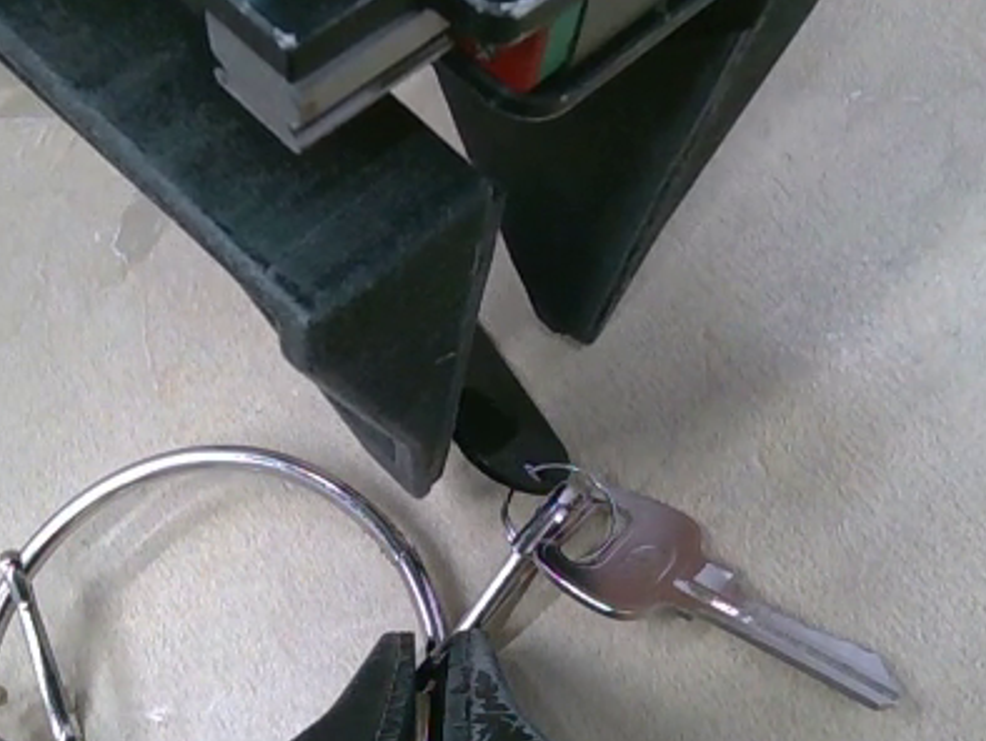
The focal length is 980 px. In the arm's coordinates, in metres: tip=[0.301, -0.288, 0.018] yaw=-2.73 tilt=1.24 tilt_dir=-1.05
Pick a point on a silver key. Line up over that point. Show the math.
Silver key: at (649, 569)
Going straight down, the gripper lands at: (455, 665)
Error right in the picture ≈ 0.032 m
Error up in the picture ≈ 0.011 m
Picture right, in the arm's axes = (cos(yaw), sin(yaw)) = (cos(-2.73), sin(-2.73)) = (-0.916, -0.400)
Picture up, in the arm's axes = (-sin(yaw), cos(yaw)) = (0.400, -0.916)
Move = error right × picture right + error up × picture up = 0.032 × (-0.916, -0.400) + 0.011 × (0.400, -0.916) = (-0.025, -0.023) m
New position = tip + move = (0.301, -0.288) + (-0.025, -0.023) = (0.276, -0.311) m
Distance to move = √((-0.025)² + (-0.023)²) = 0.034 m
Lined up before moving (within 0.02 m)? 0.034 ≥ 0.02, so no
